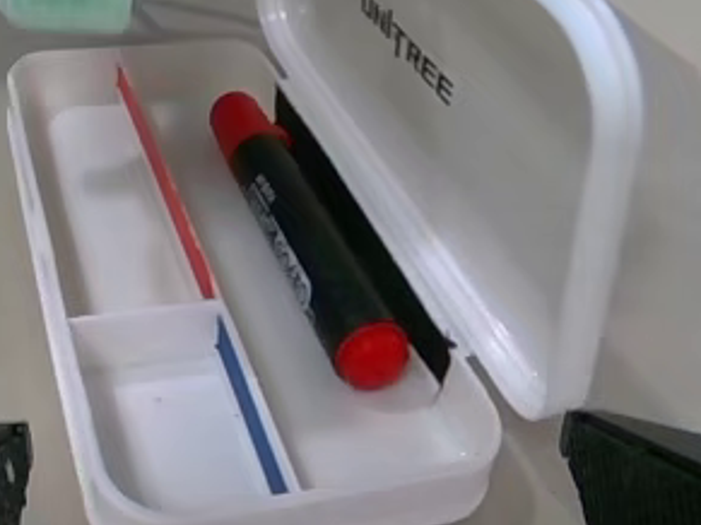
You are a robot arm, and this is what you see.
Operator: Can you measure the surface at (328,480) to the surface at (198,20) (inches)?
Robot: 9.6 inches
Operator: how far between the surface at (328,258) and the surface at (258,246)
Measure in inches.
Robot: About 1.3 inches.
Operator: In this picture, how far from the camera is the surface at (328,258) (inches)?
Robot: That's 9.4 inches.
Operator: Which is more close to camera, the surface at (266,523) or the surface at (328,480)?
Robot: The nearer one is the surface at (266,523).
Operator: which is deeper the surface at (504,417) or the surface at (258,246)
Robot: The surface at (258,246) lies farther out.
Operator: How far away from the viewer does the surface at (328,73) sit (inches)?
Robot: The depth is 11.5 inches.
